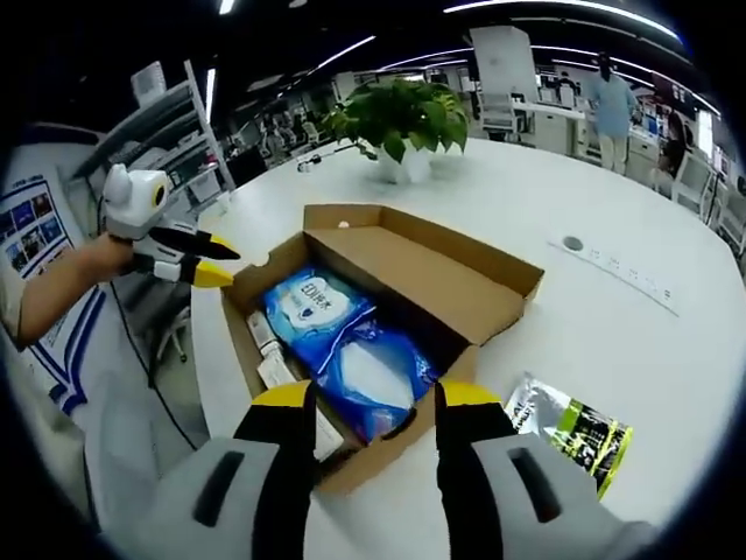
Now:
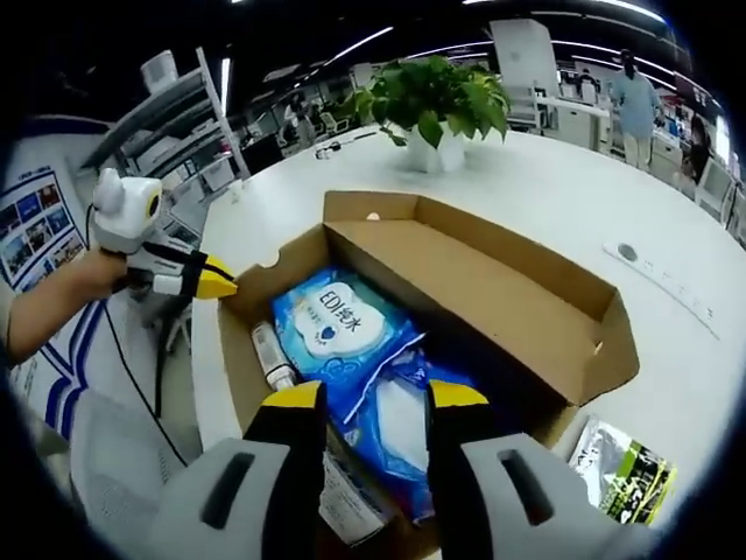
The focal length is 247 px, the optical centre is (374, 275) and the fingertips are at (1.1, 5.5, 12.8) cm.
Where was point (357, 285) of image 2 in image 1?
[330, 278]
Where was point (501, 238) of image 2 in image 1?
[452, 239]
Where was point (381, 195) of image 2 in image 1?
[351, 206]
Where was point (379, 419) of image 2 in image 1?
[342, 366]
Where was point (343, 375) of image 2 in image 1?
[317, 340]
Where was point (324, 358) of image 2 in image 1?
[304, 330]
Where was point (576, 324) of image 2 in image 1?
[504, 300]
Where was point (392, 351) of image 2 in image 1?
[352, 319]
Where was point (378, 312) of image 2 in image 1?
[344, 295]
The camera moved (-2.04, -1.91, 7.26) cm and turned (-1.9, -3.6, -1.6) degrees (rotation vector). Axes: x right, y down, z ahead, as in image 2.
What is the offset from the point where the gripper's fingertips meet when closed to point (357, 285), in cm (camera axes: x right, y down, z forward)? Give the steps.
Same point in image 1: (330, 278)
Lens distortion: small
Without the rotation = (330, 278) rotated by (1.9, 3.6, 1.6) degrees = (346, 269)
Shift in y = 269 - 285 = -16 px
Pixels from centre = 269 - 275 = -6 px
Depth = (focal length * move down - pixels from centre * move ahead) / shift = (247 * (-1.91) - (-6) * 7.26) / (-16) = (-471.77 - (-43.56)) / (-16) = -428.21 / (-16) = 26.8 cm
Right of the camera = (x - centre x) * depth / focal length = (357 - 374) * 26.8 / 247 = -1.8 cm
Down from the camera = (y - centre y) * depth / focal length = (285 - 275) * 26.8 / 247 = 1.1 cm
Offset = (right, down, depth) - fingertips = (-1.8, 1.1, 26.8) - (1.1, 5.5, 12.8) = (-2.9, -4.4, 14.0) cm
Between the fingers? no
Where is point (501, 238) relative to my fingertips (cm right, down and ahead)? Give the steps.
Same point in image 1: (452, 239)
Lens distortion: too large to triangulate
Depth by eye: about 25.4 cm
Right of the camera: about 14.7 cm
Down from the camera: about -4.3 cm
Offset = (right, down, depth) - fingertips = (14.7, -4.3, 25.4) - (1.1, 5.5, 12.8) = (13.6, -9.8, 12.6) cm
Between the fingers? no
